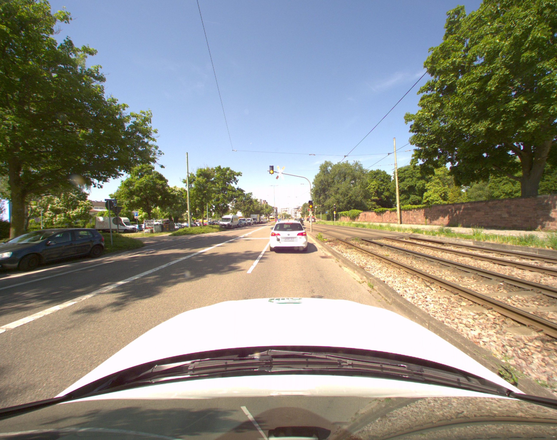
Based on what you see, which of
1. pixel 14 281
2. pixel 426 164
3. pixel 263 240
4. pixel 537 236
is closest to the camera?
pixel 14 281

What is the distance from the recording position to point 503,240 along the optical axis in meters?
8.73

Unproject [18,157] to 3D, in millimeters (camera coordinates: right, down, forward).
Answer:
(-11866, -2716, 9366)

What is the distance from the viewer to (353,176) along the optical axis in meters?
60.4

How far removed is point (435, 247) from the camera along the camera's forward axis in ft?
29.4

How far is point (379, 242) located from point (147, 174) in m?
29.4

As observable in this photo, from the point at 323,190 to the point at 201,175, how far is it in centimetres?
4266

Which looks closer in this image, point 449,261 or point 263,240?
point 449,261

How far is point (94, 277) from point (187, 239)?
41.0ft

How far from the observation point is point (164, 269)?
21.2 feet

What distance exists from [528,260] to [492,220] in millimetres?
10875

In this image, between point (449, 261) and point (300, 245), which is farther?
point (300, 245)

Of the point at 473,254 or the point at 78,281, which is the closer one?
the point at 78,281

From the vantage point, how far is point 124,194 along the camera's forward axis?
1118 inches

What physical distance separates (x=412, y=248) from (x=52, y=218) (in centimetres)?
4809

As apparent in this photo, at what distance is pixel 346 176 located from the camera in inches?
2300

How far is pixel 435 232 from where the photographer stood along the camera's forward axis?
13.1 metres

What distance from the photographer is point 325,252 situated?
9.55m

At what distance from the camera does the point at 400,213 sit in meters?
26.8

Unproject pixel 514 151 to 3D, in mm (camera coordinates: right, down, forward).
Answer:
(16162, -4630, 14477)

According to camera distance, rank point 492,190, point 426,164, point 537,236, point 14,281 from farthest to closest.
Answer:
1. point 492,190
2. point 426,164
3. point 537,236
4. point 14,281

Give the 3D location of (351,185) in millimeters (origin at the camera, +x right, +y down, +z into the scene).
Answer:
(19047, -9003, 57323)

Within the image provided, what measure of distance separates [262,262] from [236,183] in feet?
120
